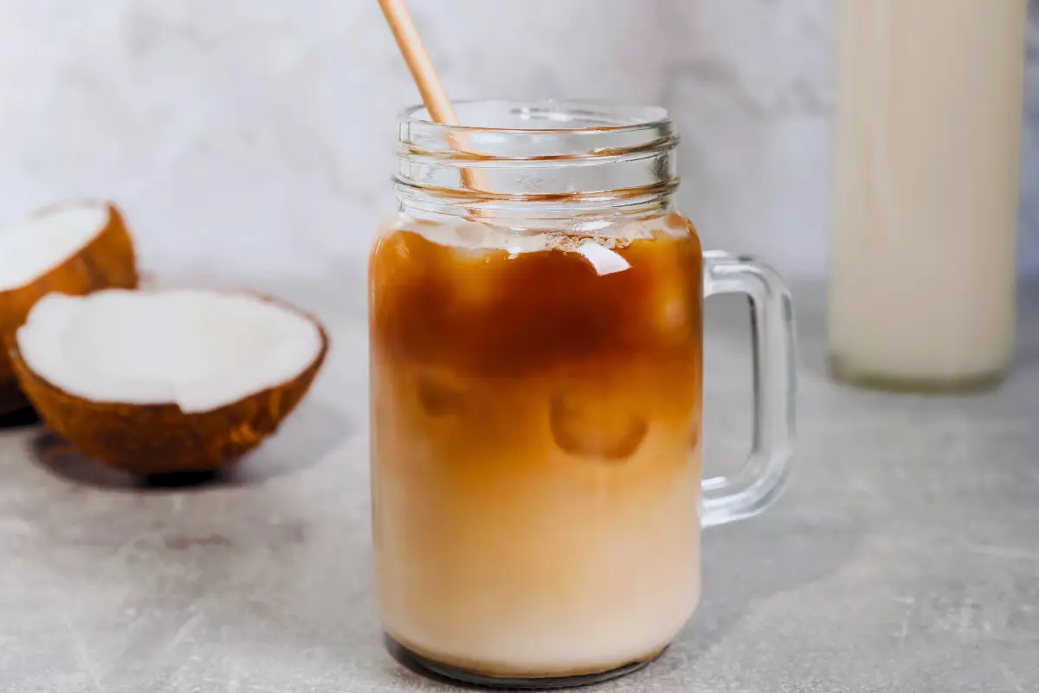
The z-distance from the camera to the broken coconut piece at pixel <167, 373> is 61.2 centimeters.
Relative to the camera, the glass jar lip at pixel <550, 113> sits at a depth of 49.8 centimeters.
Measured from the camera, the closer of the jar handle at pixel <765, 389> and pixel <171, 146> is the jar handle at pixel <765, 389>.
